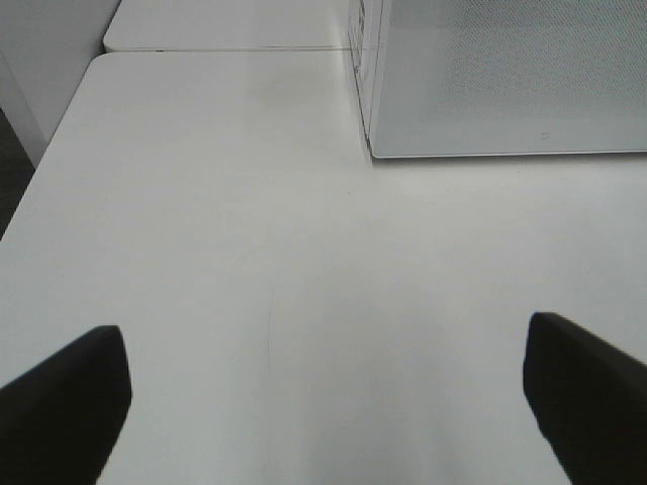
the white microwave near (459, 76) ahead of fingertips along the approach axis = 39.6 centimeters
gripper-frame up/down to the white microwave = up by 3.1 centimeters
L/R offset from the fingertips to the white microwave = right by 13.8 centimeters
